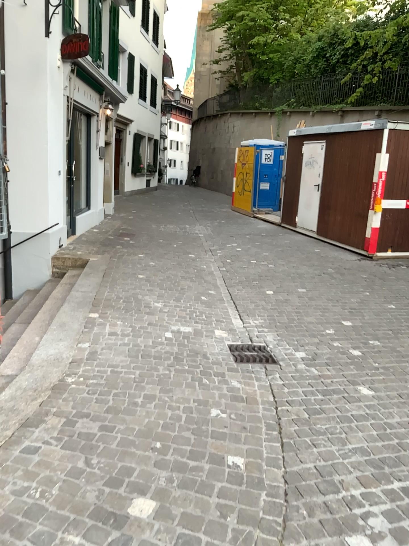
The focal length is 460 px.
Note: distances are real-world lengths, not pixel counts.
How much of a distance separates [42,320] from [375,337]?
3264 millimetres

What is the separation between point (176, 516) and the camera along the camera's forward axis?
6.74ft

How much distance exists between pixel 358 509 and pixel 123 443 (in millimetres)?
1241

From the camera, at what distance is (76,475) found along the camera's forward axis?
88.2 inches

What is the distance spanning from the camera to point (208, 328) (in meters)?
4.54

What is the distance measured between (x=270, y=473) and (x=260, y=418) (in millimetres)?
550

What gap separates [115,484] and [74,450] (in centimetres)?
34

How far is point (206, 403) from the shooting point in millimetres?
3059

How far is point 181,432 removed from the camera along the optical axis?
2674 mm

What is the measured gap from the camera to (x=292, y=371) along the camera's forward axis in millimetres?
3703

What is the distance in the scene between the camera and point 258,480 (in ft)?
7.73

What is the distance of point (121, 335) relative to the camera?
4.07 meters

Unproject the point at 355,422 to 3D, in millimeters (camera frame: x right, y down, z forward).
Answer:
(974, 976, 2957)

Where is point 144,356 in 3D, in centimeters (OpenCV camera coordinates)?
(-49, 68, 369)

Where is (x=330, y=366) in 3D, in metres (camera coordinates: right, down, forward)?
(1.04, 0.80, 3.81)

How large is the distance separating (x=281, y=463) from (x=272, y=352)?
5.35 ft

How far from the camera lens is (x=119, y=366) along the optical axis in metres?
3.43
